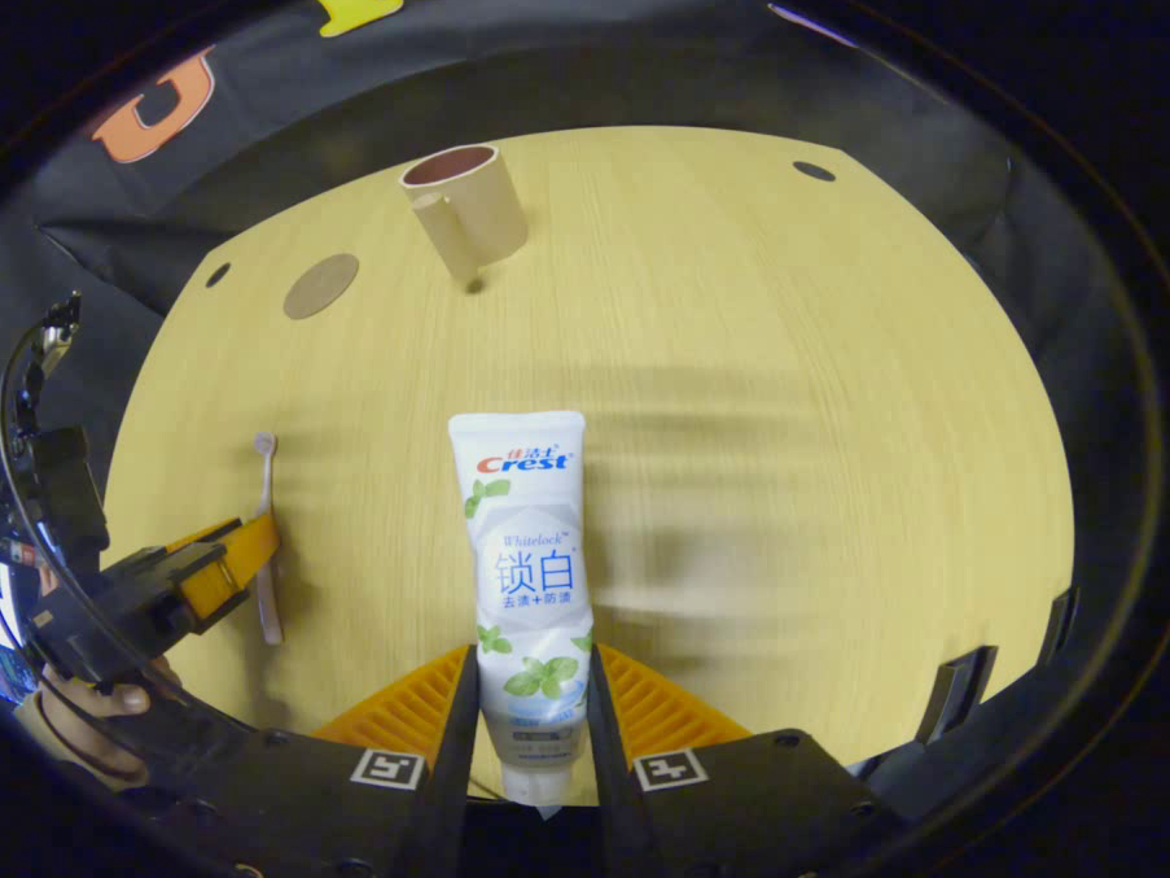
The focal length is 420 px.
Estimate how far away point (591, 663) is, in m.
0.116
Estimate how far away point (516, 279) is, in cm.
30.4
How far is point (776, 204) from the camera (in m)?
0.281
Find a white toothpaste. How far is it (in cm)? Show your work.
Location: (513, 448)
Edges: (477, 615), (591, 610)
Span in the image = sqrt((591 - 477)^2 + (615 - 610)^2) = 114 px
Real span ≈ 3.4 cm
Depth = focal length * real span / span in the image = 420 * 3.4 / 114 = 12.5 cm
